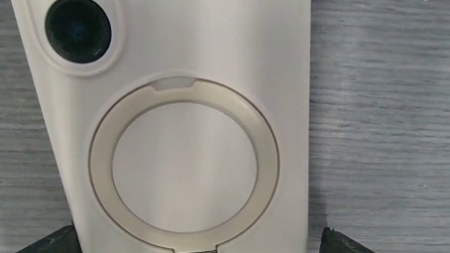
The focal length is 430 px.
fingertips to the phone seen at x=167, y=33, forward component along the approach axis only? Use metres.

0.020

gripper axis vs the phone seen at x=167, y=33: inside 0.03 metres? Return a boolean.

false

